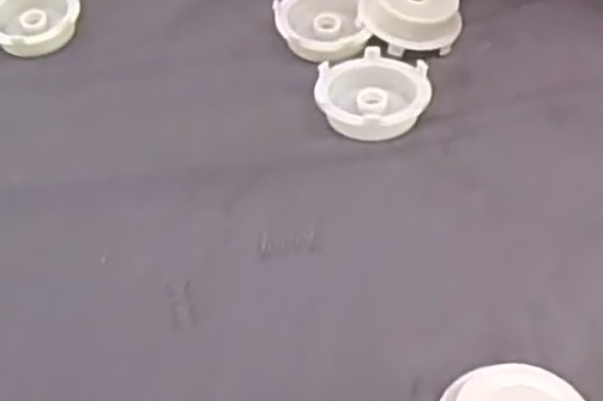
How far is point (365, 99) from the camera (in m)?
0.383
